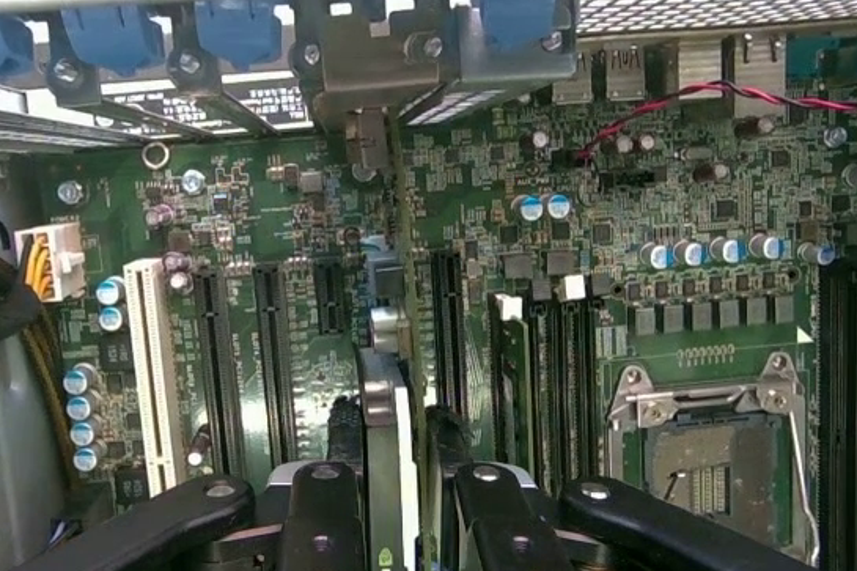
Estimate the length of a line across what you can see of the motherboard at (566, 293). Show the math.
Physical span ≈ 27.9 cm
Edges: (82, 249), (849, 319)
Apparent span = √((849 - 82)² + (319 - 249)²) = 770 px
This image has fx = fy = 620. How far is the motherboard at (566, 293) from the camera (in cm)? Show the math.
Distance = focal length × physical span / apparent span = 620 × 27.9 / 770 = 22.5 cm
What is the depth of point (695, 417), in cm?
22.7
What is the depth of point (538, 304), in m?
0.21
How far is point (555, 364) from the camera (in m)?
0.22
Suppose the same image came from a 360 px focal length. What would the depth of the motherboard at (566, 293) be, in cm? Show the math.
Distance = focal length × physical span / apparent span = 360 × 27.9 / 770 = 13.0 cm
